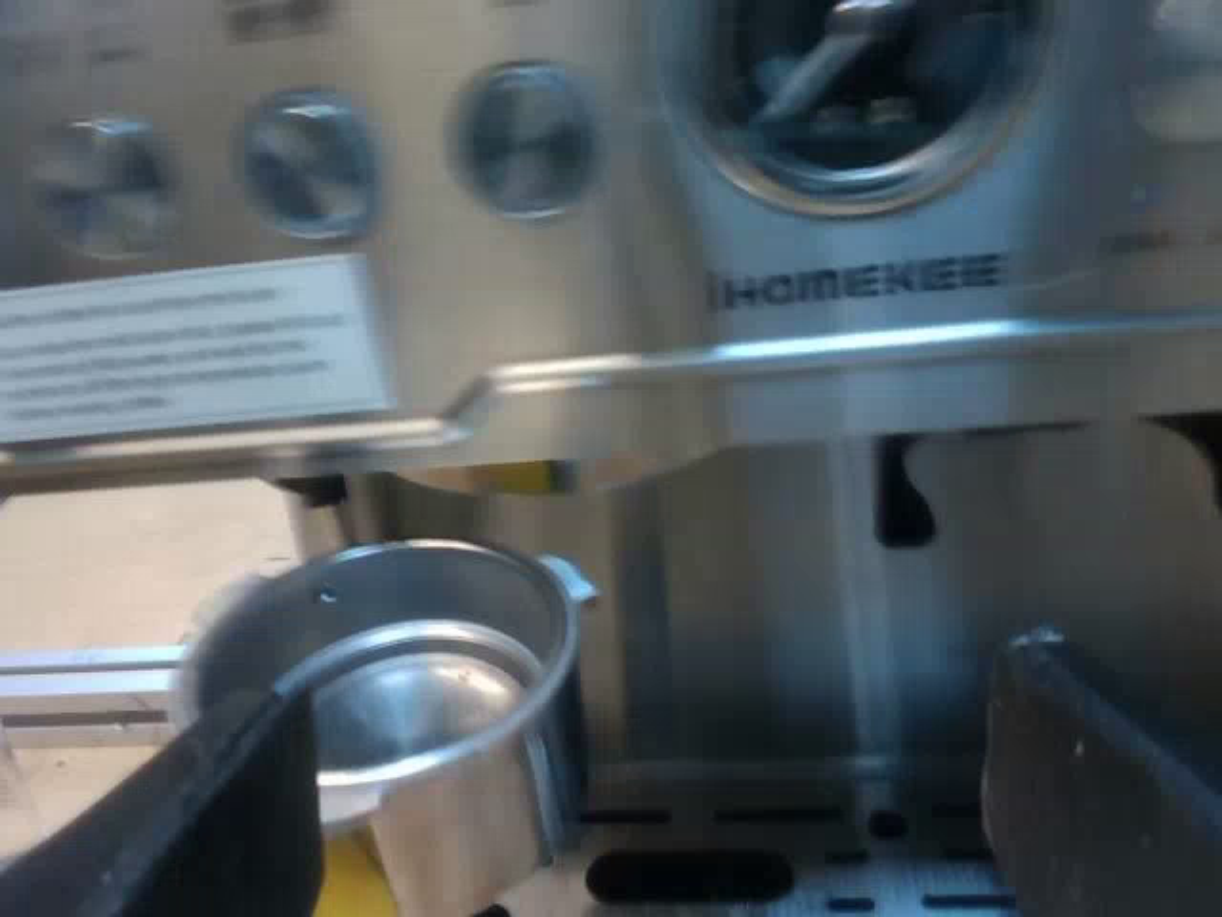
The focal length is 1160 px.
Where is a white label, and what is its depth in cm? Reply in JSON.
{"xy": [182, 354], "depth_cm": 17.6}
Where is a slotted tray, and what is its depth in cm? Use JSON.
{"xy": [764, 860], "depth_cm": 32.0}
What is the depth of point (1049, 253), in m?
0.16
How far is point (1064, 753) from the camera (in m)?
0.09
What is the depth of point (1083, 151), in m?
0.15
